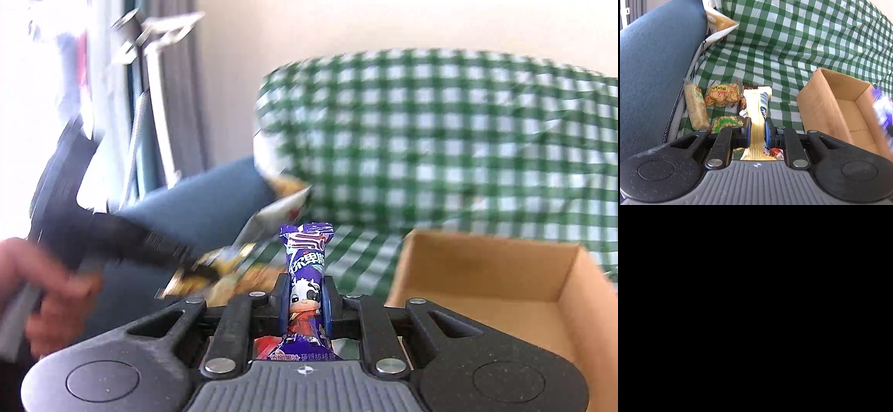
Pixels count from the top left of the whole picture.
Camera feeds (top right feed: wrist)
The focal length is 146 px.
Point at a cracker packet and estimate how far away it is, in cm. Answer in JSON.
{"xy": [723, 95], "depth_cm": 31.7}
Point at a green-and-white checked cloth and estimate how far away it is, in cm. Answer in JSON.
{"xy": [801, 23], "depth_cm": 51.1}
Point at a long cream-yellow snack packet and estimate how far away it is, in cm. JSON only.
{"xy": [754, 105], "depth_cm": 14.9}
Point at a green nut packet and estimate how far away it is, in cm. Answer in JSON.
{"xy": [727, 122], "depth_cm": 28.8}
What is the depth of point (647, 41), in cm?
18.7
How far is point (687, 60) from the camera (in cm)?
29.8
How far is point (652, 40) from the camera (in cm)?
19.7
